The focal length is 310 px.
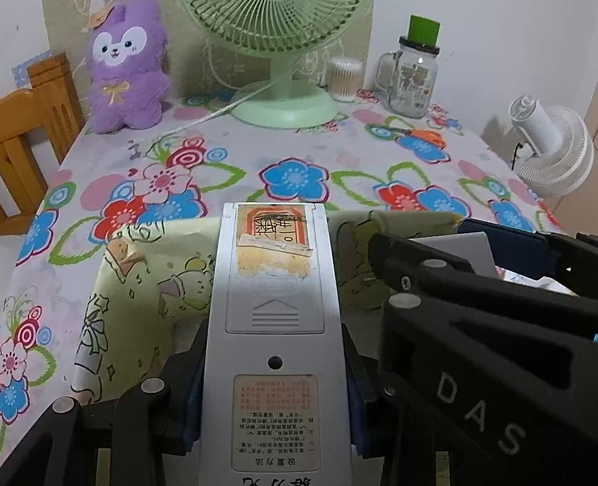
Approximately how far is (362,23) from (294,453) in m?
0.633

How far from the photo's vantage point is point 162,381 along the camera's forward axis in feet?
0.242

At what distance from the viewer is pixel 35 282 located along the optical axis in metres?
0.208

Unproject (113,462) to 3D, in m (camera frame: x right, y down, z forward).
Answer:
(-0.039, 0.047, 0.044)

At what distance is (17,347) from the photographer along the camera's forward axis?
163mm

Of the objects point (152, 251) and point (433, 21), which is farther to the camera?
point (433, 21)

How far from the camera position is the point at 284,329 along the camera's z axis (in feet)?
0.308

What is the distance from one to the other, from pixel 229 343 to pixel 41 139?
623 mm

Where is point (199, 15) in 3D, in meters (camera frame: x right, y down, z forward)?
(-0.107, -0.264, 0.269)

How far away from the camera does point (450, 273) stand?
0.242 ft

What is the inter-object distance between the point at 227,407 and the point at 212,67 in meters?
0.545

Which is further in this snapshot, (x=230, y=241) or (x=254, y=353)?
(x=230, y=241)

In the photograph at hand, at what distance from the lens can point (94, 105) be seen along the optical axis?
1.172 feet

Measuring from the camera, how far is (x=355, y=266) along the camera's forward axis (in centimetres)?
17.3

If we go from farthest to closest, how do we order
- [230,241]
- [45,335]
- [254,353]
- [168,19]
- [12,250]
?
[168,19] > [12,250] > [45,335] > [230,241] > [254,353]

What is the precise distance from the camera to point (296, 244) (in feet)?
0.379

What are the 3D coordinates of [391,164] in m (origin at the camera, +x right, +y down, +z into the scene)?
(0.119, -0.099, 0.373)

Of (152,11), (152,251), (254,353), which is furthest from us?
(152,11)

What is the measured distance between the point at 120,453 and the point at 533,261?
15.7cm

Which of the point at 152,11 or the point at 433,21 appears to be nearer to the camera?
the point at 152,11

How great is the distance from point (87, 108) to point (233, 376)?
565mm

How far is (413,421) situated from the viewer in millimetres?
62
